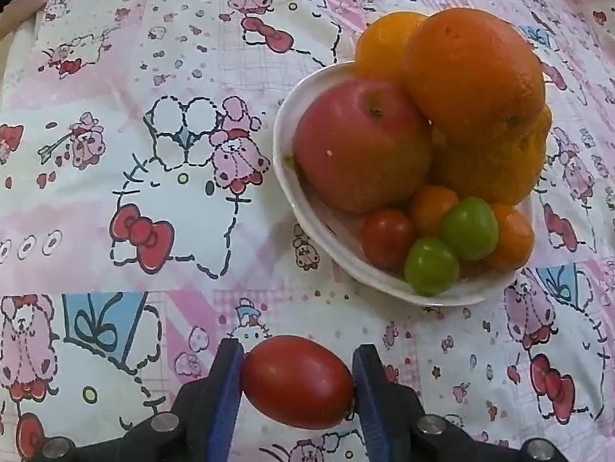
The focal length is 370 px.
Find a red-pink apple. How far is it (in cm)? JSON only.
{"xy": [362, 141], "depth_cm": 18.5}
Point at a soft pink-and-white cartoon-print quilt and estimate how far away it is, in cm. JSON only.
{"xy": [130, 232], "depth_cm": 20.2}
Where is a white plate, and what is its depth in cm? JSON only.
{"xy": [336, 229], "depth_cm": 22.1}
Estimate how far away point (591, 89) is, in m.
0.342
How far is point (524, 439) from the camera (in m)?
0.198
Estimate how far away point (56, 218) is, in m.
0.198
